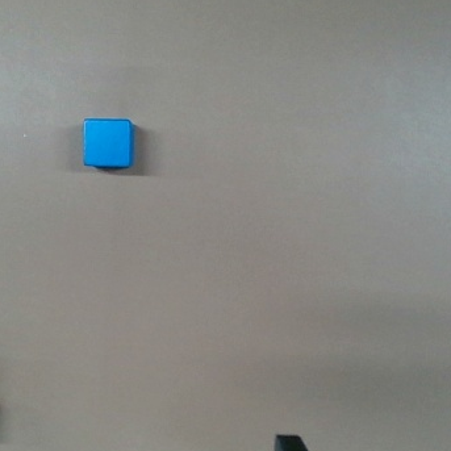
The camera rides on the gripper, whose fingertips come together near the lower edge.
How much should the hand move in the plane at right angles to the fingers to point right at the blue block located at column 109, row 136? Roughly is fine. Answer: 42mm to the left; 148mm up
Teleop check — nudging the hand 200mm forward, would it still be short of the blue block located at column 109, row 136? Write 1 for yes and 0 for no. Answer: 1
